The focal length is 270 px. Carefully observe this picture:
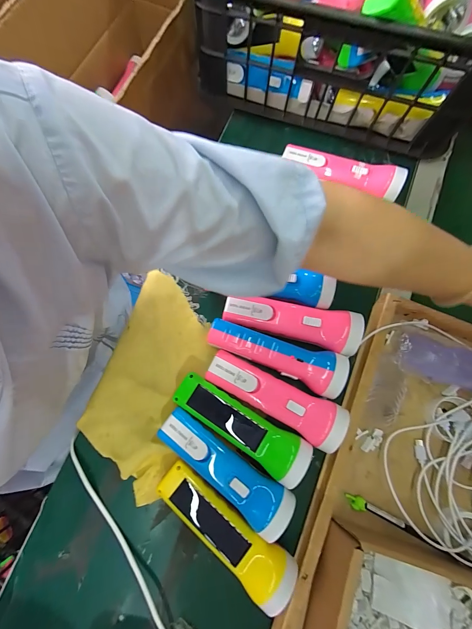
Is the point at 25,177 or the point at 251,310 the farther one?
the point at 251,310

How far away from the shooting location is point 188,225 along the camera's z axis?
17.1 centimetres

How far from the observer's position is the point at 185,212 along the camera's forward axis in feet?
0.542

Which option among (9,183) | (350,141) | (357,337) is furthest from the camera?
(350,141)

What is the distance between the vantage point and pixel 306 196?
0.643ft

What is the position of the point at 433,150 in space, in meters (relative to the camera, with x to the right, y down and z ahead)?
(0.287, -0.238, 0.428)

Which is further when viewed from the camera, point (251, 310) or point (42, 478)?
point (42, 478)

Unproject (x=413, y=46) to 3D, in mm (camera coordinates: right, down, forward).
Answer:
(190, -290, 321)

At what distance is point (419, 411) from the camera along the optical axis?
34.2 centimetres

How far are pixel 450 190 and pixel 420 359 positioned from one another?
35.7 centimetres

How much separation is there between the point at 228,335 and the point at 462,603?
1.218 feet

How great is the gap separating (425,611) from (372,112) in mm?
586

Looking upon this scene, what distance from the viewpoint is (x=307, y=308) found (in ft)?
1.087

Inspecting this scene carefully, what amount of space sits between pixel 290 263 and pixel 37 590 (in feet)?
1.447

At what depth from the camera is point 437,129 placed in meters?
0.396

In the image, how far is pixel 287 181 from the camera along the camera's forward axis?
190 mm

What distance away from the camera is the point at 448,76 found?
41.0 centimetres

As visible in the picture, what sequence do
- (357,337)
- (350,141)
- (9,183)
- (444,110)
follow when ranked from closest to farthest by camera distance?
(9,183)
(357,337)
(444,110)
(350,141)

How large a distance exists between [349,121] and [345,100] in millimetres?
28

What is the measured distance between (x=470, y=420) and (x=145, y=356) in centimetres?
39.3

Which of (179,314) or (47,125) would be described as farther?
(179,314)

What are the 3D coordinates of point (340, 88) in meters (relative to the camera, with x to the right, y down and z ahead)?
(0.138, -0.304, 0.388)

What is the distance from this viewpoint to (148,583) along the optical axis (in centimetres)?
27.8
